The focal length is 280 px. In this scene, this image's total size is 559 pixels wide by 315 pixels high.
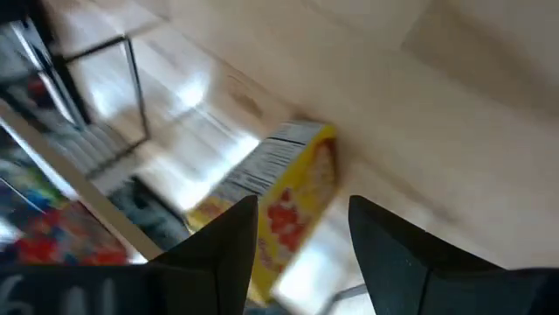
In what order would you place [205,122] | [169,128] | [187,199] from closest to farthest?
[205,122] < [169,128] < [187,199]

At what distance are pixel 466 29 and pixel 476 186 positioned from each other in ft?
0.320

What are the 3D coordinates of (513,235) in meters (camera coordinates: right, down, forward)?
(0.151, 0.049, 0.182)

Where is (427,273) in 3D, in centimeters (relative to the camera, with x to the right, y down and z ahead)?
(3.1, 2.4, 5.9)

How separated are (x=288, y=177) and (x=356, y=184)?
8.1 centimetres

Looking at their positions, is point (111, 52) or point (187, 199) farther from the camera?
point (187, 199)

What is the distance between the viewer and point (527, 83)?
13.0 cm

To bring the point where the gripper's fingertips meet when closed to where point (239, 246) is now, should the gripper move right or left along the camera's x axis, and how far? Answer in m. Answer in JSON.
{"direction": "left", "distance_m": 0.021}

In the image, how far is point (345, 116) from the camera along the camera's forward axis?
0.675 ft

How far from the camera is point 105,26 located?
336mm

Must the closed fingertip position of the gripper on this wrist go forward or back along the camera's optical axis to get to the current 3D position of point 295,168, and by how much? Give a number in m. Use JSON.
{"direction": "forward", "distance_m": 0.085}

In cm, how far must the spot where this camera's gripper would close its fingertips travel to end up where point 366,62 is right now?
10.7

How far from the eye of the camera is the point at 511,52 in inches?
4.96

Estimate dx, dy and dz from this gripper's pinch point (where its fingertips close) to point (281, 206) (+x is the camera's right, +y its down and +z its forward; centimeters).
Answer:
(-1.0, 1.2, 7.9)

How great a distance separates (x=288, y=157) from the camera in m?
0.196

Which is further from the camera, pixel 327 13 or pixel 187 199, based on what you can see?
pixel 187 199

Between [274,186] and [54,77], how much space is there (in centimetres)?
58.8

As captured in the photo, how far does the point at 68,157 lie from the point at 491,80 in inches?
25.36

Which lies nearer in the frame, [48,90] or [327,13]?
[327,13]

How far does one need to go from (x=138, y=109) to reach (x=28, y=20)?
0.212 meters

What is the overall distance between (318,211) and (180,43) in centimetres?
20.1

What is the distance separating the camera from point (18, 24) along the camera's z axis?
45.6cm

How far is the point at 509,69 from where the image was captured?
0.131m

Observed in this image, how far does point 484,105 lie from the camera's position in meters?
0.146

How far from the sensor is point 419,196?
21.1 cm

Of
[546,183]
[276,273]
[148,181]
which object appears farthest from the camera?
[148,181]

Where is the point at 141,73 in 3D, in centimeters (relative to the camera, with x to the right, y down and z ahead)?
(-17.7, -10.9, 35.5)
